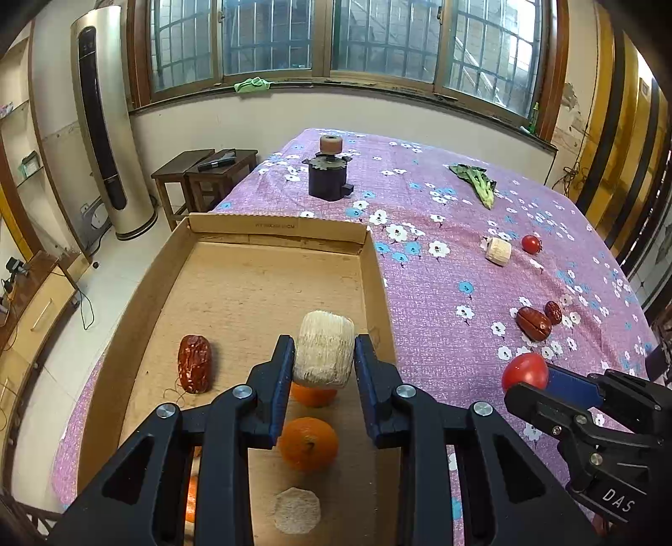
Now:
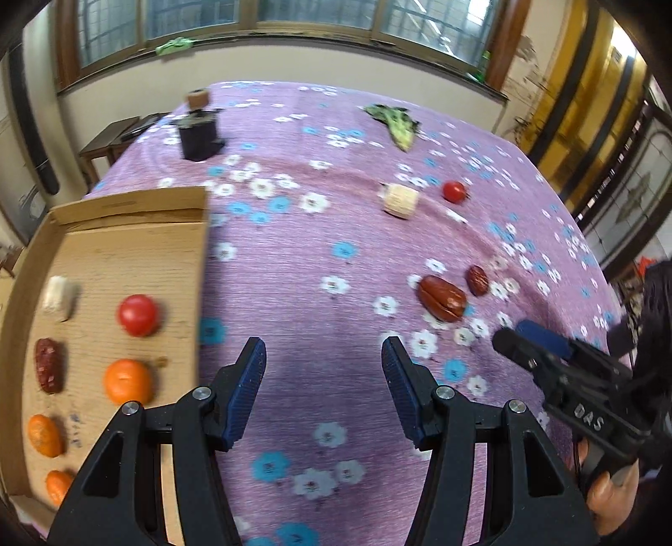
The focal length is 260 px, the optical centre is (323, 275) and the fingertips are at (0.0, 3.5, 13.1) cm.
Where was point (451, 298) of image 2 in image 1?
[542, 322]
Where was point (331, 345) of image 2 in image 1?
[469, 355]
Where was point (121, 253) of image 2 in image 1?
[275, 270]
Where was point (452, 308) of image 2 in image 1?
[543, 329]
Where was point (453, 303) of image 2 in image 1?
[544, 325]
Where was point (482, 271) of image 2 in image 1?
[556, 305]
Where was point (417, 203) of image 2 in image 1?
[511, 254]
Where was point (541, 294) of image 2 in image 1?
[596, 324]
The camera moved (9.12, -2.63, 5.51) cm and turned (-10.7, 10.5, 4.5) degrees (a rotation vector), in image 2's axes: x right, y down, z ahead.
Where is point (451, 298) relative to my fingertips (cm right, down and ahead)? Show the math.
Same point in image 1: (542, 322)
Lens distortion: too large to triangulate
Estimated depth ≈ 18.5 cm
Right of the camera ≈ 10.0 cm
Down from the camera ≈ 1.8 cm
Offset = (right, down, depth) - fingertips = (10.0, 1.8, 18.5) - (0.0, 3.5, 13.1) = (10.0, -1.7, 5.4) cm
Between the fingers? no
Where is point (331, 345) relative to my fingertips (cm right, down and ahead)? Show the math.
Same point in image 1: (469, 355)
Lens distortion: too large to triangulate
Estimated depth ≈ 17.8 cm
Right of the camera = (x - centre x) × depth / focal length = (331 - 323) × 17.8 / 260 = 0.5 cm
Down from the camera = (y - centre y) × depth / focal length = (345 - 275) × 17.8 / 260 = 4.8 cm
Offset = (right, down, depth) - fingertips = (0.5, 4.8, 17.8) - (0.0, 3.5, 13.1) = (0.5, 1.3, 4.7) cm
Between the fingers? no
